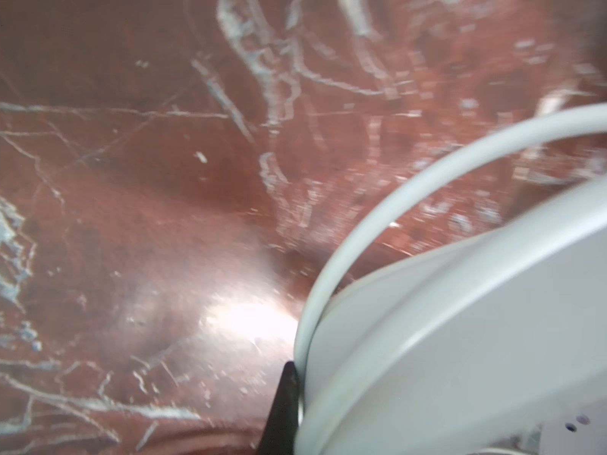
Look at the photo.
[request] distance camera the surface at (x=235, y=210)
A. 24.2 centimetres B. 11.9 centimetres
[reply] B
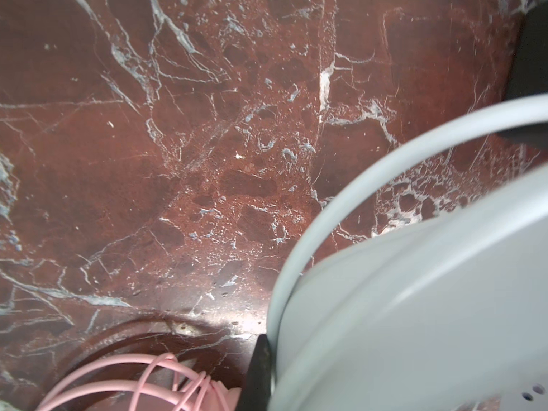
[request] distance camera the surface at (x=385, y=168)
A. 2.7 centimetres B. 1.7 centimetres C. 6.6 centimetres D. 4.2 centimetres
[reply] C
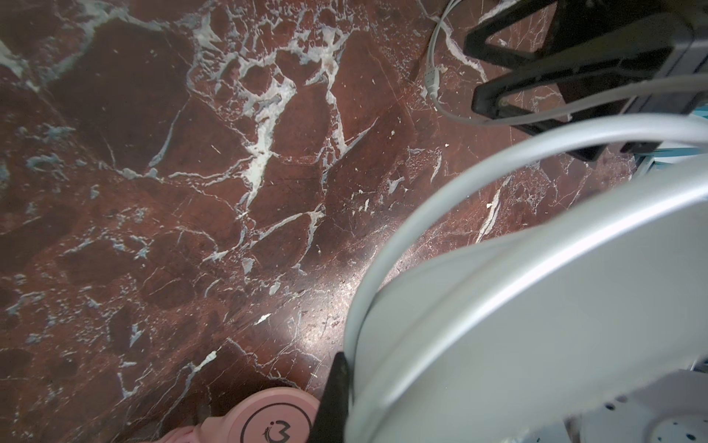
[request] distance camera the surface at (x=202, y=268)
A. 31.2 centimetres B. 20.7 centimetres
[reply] B
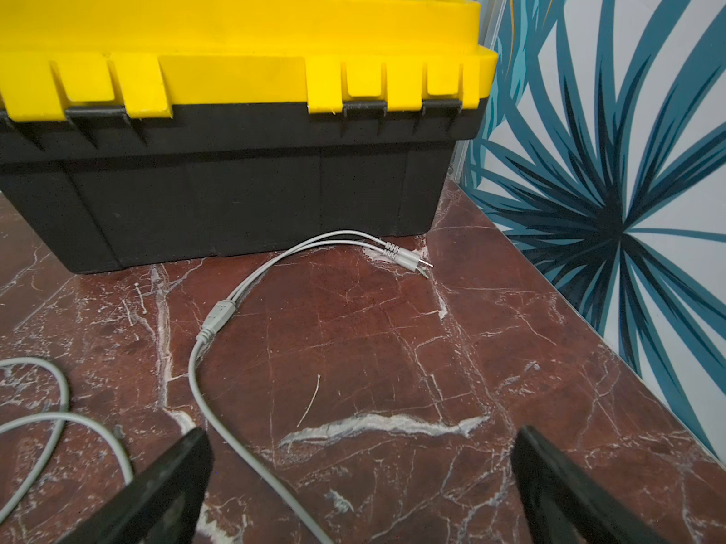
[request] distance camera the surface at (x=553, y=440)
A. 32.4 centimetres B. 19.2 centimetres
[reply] B
